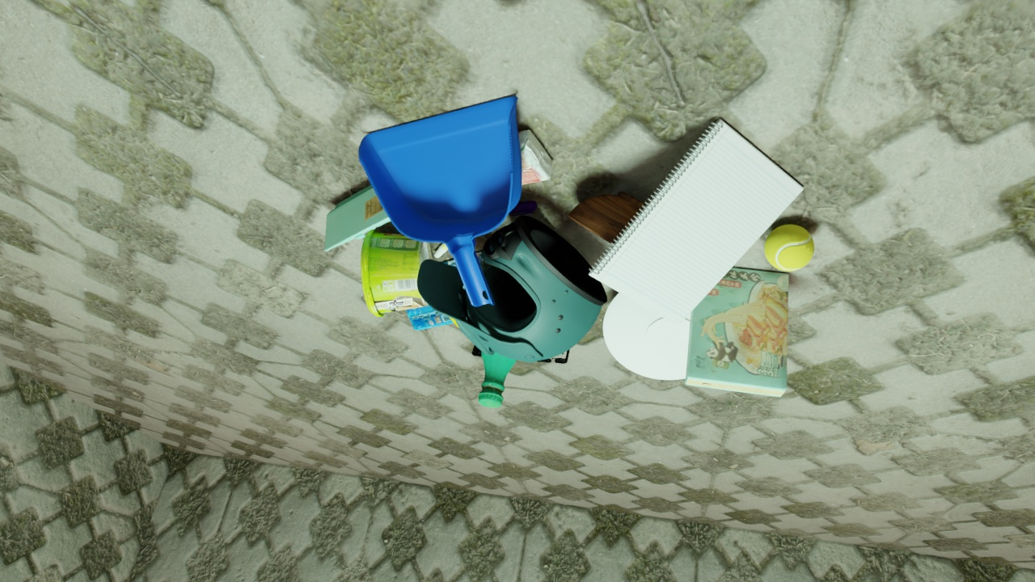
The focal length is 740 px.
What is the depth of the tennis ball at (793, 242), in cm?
103.2
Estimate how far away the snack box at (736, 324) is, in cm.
113.8
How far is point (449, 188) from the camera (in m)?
0.954
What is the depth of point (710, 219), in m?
0.947
